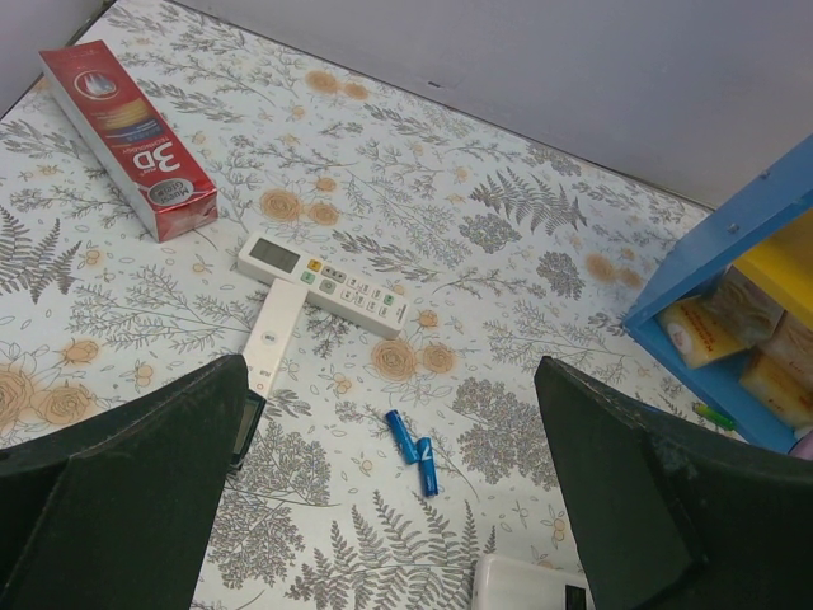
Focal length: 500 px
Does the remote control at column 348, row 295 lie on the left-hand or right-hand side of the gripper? Left
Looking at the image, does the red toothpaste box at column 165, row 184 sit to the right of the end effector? Nope
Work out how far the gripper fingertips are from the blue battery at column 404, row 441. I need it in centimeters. Roughly 24.6 centimeters
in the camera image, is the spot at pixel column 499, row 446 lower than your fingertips Yep
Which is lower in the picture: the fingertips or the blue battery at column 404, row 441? The blue battery at column 404, row 441
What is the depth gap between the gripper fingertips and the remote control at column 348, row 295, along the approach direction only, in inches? Roughly 7.6 inches
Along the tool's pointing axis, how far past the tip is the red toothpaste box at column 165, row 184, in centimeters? Roughly 24.7 centimeters
